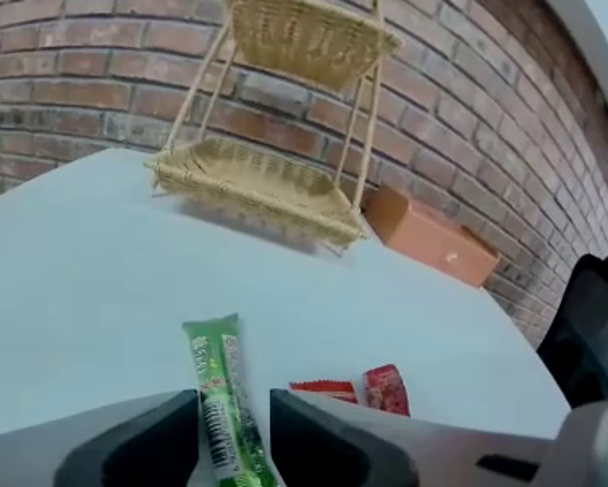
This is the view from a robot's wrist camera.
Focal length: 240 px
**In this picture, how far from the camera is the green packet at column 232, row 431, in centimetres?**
Its depth is about 8.0 cm.

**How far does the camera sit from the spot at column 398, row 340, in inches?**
That's 8.2 in.

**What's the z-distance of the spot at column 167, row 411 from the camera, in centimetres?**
Roughly 7.1 cm.

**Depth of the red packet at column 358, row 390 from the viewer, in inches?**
About 5.5 in.

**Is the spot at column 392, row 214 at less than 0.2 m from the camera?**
No

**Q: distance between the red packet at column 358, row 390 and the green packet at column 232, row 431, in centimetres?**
Around 8.7 cm, point to point.

